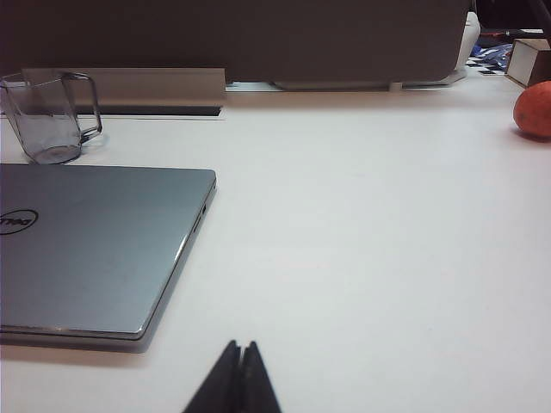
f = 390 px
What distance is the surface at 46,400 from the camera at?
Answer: Somewhere near 0.235 metres.
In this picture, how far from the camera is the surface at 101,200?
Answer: Approximately 0.390 metres.
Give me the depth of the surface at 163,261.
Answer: The camera is 0.313 metres from the surface at 163,261.
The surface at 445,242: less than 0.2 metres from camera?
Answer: No.
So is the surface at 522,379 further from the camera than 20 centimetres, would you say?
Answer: Yes.
